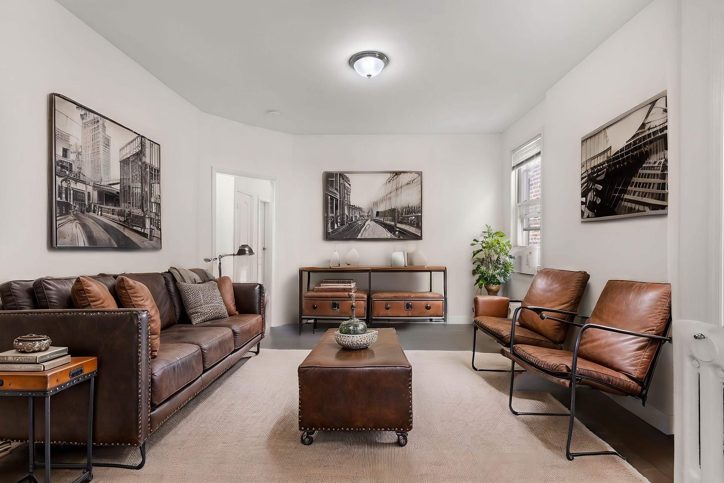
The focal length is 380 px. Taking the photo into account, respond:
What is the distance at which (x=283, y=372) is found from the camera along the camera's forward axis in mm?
3223

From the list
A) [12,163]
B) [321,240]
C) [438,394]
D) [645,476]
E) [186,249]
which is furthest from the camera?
[321,240]

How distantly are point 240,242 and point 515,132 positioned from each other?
4.05 m

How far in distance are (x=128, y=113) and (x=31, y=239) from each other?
1348mm

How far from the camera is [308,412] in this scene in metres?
2.00

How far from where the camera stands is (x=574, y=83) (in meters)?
3.23

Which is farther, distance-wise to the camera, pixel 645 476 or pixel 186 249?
pixel 186 249

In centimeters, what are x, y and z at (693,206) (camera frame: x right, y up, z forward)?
(113, 12, 130)

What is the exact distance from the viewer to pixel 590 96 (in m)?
2.99

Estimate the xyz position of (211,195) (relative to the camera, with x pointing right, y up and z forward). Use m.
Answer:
(-1.77, 0.54, 4.47)

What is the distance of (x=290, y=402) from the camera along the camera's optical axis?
8.64 feet

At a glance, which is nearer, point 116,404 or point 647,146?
point 116,404

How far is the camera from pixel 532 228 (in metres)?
4.46

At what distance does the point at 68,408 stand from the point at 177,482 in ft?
2.00

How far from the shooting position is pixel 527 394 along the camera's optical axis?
2.77 m

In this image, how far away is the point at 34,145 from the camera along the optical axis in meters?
2.21

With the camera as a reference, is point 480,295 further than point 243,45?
Yes

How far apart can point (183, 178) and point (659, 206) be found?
4079 millimetres

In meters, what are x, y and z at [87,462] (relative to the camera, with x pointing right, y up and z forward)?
(-1.24, -1.00, 1.71)

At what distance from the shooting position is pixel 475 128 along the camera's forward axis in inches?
198

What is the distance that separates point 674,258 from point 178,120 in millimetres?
4152

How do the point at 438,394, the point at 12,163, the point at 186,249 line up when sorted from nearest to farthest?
the point at 12,163 < the point at 438,394 < the point at 186,249

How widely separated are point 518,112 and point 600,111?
162cm
